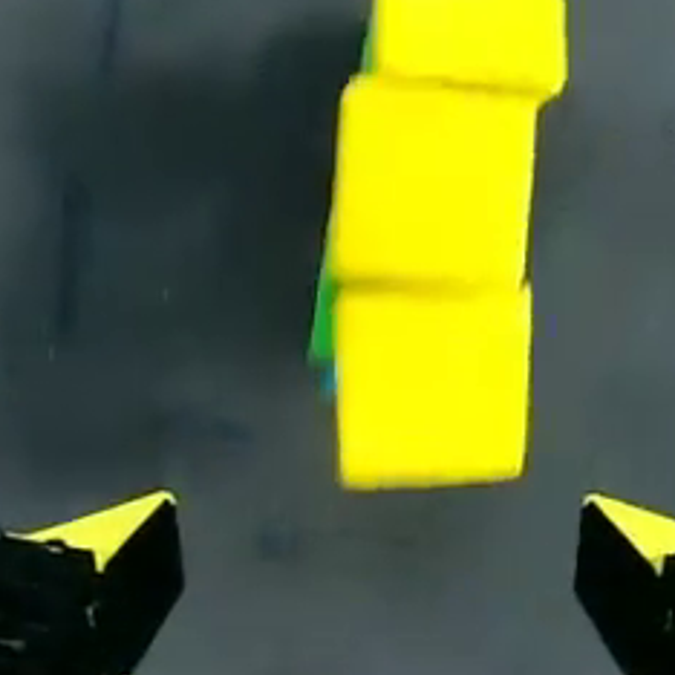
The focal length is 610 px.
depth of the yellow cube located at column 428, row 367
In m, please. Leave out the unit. 0.092
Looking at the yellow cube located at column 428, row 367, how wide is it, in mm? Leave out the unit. 30
